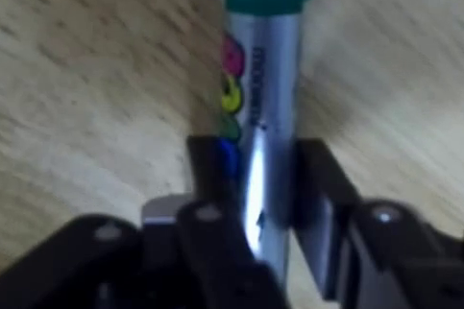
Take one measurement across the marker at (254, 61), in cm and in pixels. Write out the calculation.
Real span ≈ 1.6 cm
Endpoints: (222, 60), (297, 64)
Apparent span = √((297 - 222)² + (64 - 60)²) = 75 px
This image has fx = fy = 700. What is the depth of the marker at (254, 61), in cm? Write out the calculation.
Depth = focal length · real span / apparent span = 700 · 1.6 / 75 = 14.9 cm
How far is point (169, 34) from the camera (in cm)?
16.7
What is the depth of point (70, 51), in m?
0.168
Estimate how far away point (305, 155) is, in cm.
15.7
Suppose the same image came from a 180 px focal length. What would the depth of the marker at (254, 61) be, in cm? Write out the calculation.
Depth = focal length · real span / apparent span = 180 · 1.6 / 75 = 3.8 cm
